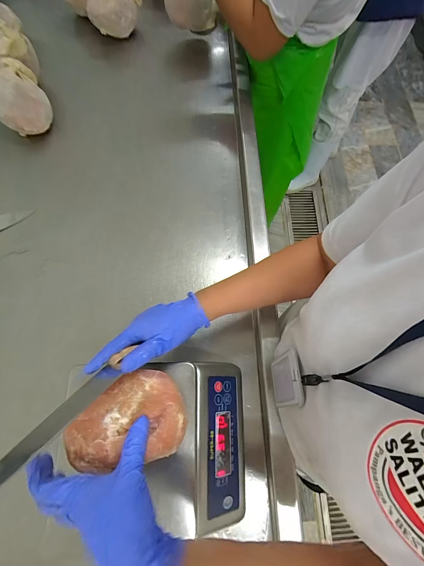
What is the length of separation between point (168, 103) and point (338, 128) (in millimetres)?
905

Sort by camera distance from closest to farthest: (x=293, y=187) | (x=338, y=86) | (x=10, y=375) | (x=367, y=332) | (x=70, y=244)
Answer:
(x=367, y=332)
(x=10, y=375)
(x=70, y=244)
(x=338, y=86)
(x=293, y=187)

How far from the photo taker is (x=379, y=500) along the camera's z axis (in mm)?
193

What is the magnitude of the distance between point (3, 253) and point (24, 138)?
329 millimetres

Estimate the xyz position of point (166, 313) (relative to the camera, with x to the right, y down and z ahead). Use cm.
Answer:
(-6.2, 4.1, 37.3)

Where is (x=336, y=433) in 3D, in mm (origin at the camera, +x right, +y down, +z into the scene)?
(107, 130, 234)

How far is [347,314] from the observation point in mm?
239

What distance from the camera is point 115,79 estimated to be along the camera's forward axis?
2.563 ft

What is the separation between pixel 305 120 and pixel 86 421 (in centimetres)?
94.9

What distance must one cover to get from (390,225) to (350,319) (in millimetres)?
89

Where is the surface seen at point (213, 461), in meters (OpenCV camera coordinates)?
(0.003, 0.261, 0.407)

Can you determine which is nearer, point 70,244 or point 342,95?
point 70,244

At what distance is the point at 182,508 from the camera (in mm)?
356

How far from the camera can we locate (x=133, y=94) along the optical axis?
30.43 inches

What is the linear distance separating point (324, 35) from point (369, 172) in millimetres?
1183

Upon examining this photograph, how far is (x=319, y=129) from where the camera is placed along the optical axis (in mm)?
1248

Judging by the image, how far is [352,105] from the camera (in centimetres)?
117.9

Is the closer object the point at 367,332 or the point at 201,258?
the point at 367,332

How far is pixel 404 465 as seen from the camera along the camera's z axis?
0.581 feet

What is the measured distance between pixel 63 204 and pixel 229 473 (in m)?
0.654

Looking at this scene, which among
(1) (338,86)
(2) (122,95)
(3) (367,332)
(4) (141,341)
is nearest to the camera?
(3) (367,332)

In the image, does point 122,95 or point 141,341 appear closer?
point 141,341

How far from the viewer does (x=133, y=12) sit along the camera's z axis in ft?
2.787
